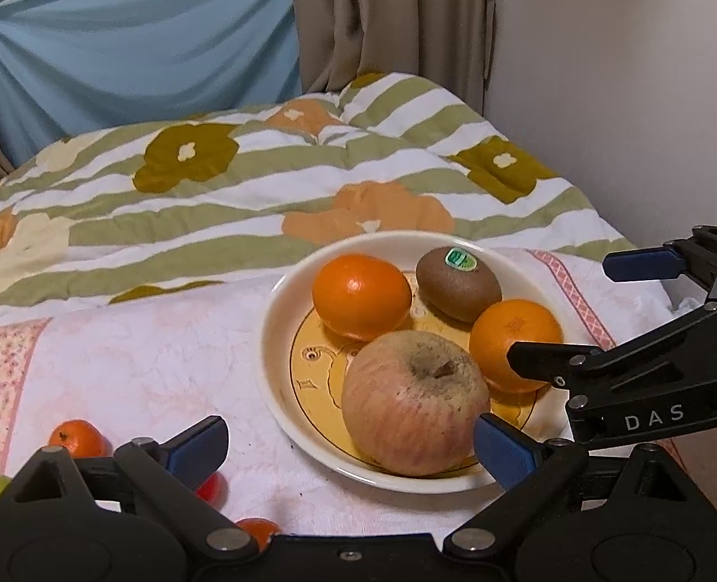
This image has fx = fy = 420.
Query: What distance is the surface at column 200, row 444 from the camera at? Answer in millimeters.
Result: around 120 millimetres
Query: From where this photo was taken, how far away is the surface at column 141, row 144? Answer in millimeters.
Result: around 884 millimetres
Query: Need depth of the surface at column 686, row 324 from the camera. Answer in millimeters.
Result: around 122 millimetres
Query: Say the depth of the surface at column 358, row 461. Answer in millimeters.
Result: around 204 millimetres
